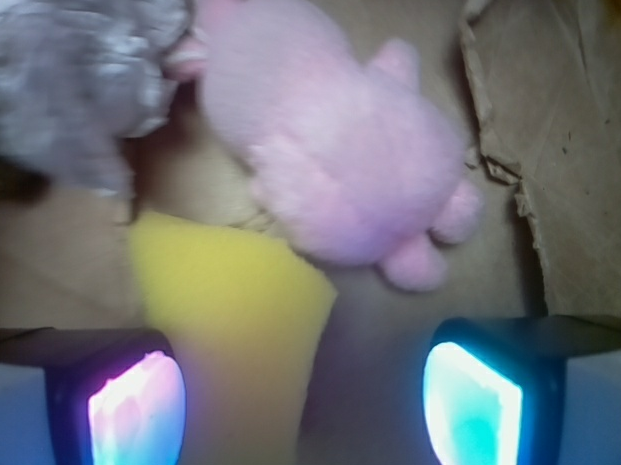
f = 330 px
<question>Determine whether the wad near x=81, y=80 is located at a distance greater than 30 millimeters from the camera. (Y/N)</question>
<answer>Y</answer>
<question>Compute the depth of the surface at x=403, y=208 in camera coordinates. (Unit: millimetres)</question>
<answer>66</answer>
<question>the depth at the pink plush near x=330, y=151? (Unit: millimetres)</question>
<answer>63</answer>
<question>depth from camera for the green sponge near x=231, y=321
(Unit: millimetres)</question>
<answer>86</answer>
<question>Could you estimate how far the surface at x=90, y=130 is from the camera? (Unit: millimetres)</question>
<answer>61</answer>
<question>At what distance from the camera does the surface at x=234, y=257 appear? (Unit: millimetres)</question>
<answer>86</answer>
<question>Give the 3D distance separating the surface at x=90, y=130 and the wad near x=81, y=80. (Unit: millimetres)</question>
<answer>9</answer>
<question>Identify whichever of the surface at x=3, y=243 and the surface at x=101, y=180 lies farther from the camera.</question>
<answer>surface at x=3, y=243</answer>
